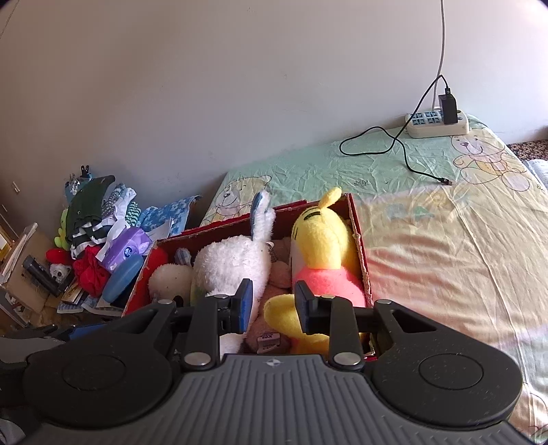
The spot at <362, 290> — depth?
19.6 centimeters.
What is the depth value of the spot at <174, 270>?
31.1 centimeters.
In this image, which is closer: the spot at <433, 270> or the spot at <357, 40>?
The spot at <433, 270>.
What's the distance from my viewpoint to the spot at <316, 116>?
63.5 centimeters.
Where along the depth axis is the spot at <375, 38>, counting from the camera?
46.1 centimeters.
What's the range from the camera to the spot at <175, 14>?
45.8 centimeters.
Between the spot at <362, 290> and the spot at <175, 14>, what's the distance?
72.6 centimeters.
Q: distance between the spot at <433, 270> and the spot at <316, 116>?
49.6 centimeters.
